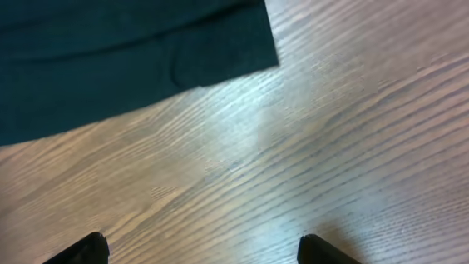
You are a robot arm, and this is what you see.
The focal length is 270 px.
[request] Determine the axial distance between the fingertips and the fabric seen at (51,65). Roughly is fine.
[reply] 11 inches
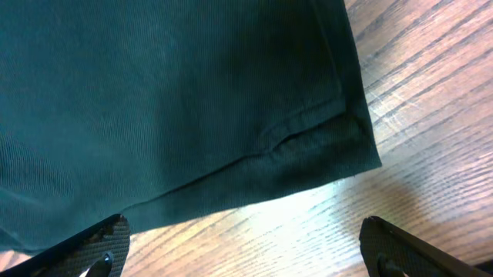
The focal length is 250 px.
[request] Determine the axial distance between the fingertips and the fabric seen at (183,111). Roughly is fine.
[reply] 2 inches
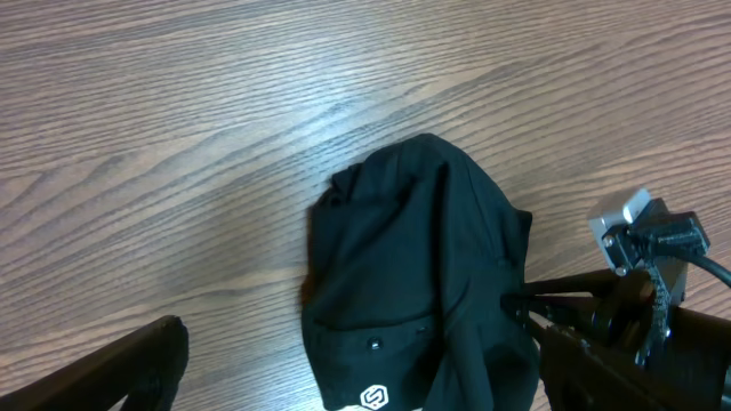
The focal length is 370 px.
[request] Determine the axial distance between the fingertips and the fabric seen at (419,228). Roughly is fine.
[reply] 7 inches
